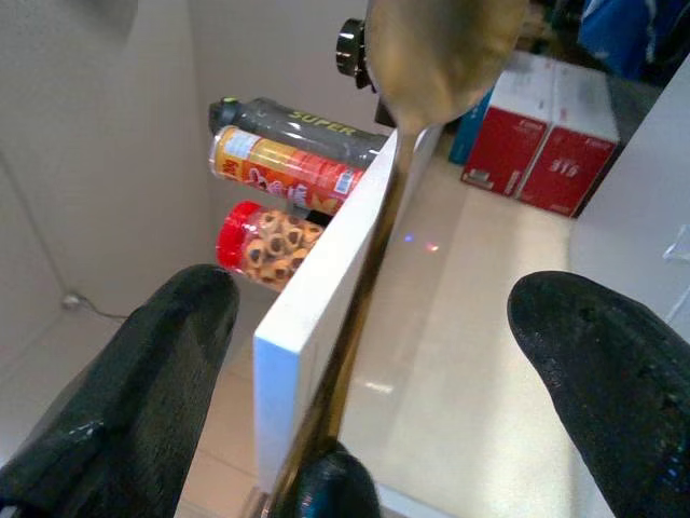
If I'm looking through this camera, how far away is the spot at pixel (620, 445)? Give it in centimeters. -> 7.0 cm.
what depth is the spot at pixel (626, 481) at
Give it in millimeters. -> 69 mm.
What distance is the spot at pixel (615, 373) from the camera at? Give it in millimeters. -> 71 mm.
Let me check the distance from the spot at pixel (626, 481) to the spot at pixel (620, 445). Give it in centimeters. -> 0.5 cm.
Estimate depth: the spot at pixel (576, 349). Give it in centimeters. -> 8.0 cm.
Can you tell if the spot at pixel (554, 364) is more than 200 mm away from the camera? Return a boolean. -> False
